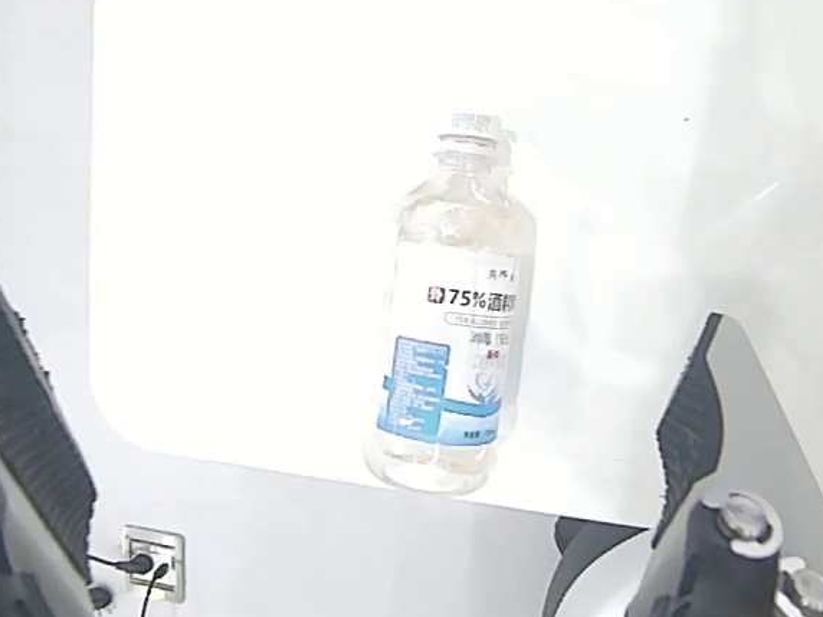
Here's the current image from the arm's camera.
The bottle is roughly 2.5 inches across.
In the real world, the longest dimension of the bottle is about 7.0 inches.
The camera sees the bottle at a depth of 12.3 inches.
